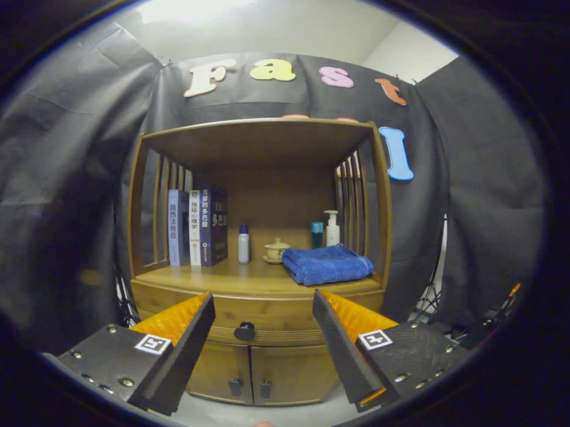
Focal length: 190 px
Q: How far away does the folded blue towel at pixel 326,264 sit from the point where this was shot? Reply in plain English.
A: Along the camera's viewing axis, the folded blue towel at pixel 326,264 is 42.5cm out.
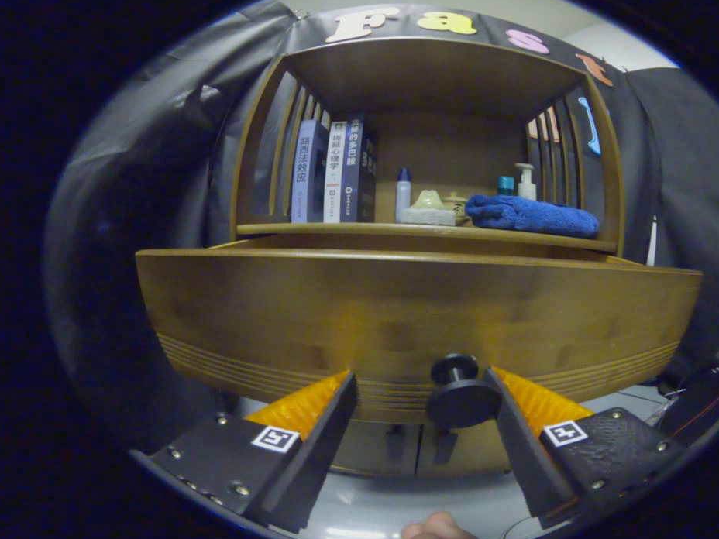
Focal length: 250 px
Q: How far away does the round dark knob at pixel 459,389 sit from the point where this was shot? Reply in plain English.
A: Along the camera's viewing axis, the round dark knob at pixel 459,389 is 9.8cm out.
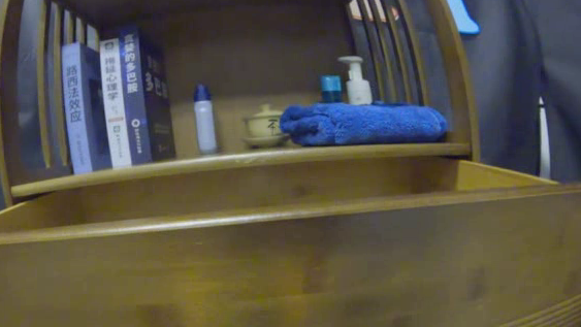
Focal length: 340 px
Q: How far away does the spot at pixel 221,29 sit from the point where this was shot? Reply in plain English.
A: Along the camera's viewing axis, the spot at pixel 221,29 is 68.0cm out.
